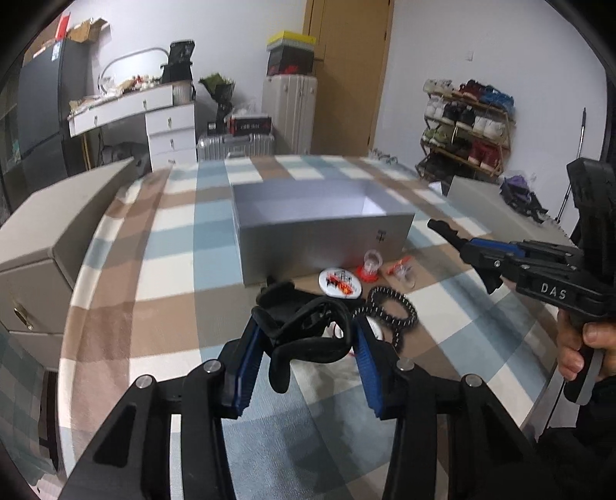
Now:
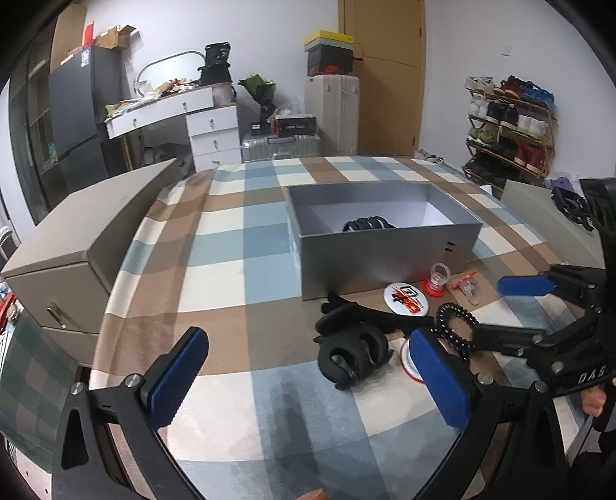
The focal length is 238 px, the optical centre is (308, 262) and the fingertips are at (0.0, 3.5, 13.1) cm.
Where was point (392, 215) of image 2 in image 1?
[331, 209]
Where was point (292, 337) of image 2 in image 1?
[236, 318]
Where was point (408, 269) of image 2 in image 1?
[343, 256]
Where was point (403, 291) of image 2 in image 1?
[337, 276]
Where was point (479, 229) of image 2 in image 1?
[412, 219]
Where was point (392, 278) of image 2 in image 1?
[327, 264]
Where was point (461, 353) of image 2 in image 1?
[394, 330]
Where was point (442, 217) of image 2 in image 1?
[378, 210]
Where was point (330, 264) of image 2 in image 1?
[268, 252]
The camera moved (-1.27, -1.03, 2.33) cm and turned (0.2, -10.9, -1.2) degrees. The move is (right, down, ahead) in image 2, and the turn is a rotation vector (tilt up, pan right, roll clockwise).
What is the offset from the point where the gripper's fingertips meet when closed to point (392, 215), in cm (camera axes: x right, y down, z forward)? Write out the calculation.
Match in image 1: (331, 209)
Lens distortion: too large to triangulate
Depth ≈ 27.5 cm
Right of the camera ≈ 10.3 cm
Down from the camera ≈ -5.8 cm
From the fingertips = (right, down, depth) - fingertips = (10.3, -5.8, 27.5) - (0.0, 3.5, 13.1) = (10.3, -9.3, 14.4) cm
Would the fingertips close on that exact spot? no
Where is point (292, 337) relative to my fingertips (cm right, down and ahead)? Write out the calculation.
Match in image 1: (236, 318)
Lens distortion: small
Corrected for the turn = (236, 318) rotated by (-0.2, 10.9, 1.2) degrees = (282, 316)
Disparity in y = 316 - 337 = -21 px
Pixels from centre = 316 - 262 = 54 px
Depth = (focal length × move down - pixels from centre × move ahead) / disparity = (238 × (-1.03) - 54 × 2.33) / (-21) = (-245.14 - 125.82) / (-21) = -370.96 / (-21) = 17.7 cm
Right of the camera ≈ -1.2 cm
Down from the camera ≈ 5.8 cm
From the fingertips = (right, down, depth) - fingertips = (-1.2, 5.8, 17.7) - (0.0, 3.5, 13.1) = (-1.2, 2.3, 4.6) cm
Would the fingertips close on that exact spot? no
